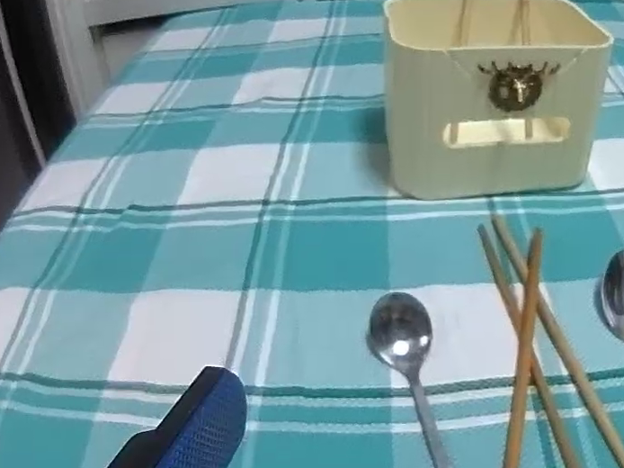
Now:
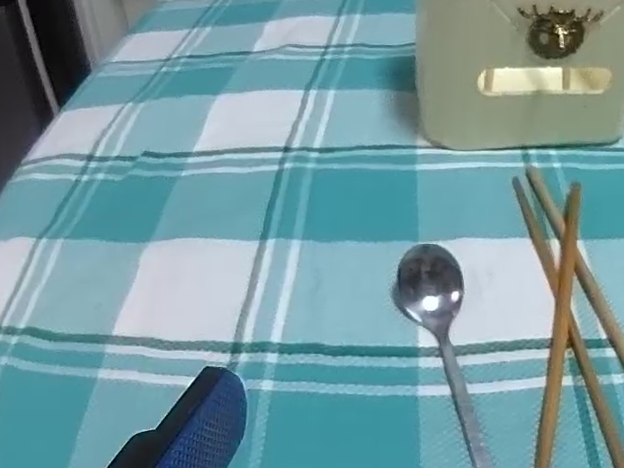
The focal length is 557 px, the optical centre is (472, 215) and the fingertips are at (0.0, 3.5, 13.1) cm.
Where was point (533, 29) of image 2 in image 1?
[493, 84]
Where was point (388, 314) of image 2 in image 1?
[362, 359]
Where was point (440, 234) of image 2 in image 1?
[409, 282]
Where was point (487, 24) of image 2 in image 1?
[450, 81]
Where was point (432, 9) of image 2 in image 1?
[399, 66]
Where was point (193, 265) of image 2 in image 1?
[180, 314]
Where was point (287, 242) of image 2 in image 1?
[267, 292]
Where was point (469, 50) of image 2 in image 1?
[434, 105]
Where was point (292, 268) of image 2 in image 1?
[273, 316]
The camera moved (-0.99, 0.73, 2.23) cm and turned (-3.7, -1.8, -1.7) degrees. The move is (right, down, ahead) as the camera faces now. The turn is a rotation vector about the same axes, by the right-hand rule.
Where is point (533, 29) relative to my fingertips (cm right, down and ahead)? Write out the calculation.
Match in image 1: (493, 84)
Lens distortion: too large to triangulate
Depth by eye ≈ 34.0 cm
Right of the camera ≈ 3.9 cm
Down from the camera ≈ -11.9 cm
Offset = (right, down, depth) - fingertips = (3.9, -11.9, 34.0) - (0.0, 3.5, 13.1) = (3.9, -15.4, 20.9) cm
If I closed now, would that point be between the fingertips? no
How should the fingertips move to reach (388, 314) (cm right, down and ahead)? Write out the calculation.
Match in image 1: (362, 359)
Lens distortion: too large to triangulate
Depth by eye ≈ 29.0 cm
Right of the camera ≈ -4.5 cm
Down from the camera ≈ 5.3 cm
Offset = (right, down, depth) - fingertips = (-4.5, 5.3, 29.0) - (0.0, 3.5, 13.1) = (-4.5, 1.8, 15.9) cm
If I closed now, would that point be between the fingertips? no
